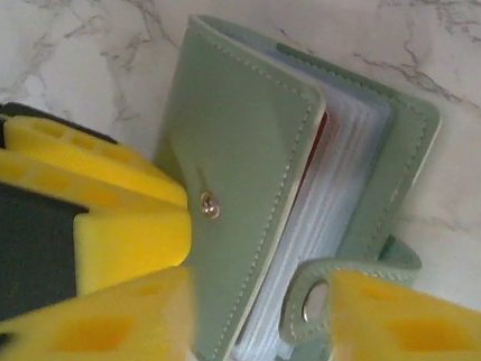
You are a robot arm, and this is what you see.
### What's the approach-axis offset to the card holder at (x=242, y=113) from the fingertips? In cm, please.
roughly 4.6 cm

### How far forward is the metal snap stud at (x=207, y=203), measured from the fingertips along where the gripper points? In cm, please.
roughly 4.4 cm

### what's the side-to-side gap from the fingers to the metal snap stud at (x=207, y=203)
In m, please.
left by 0.017 m

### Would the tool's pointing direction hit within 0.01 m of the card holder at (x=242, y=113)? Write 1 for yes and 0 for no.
0

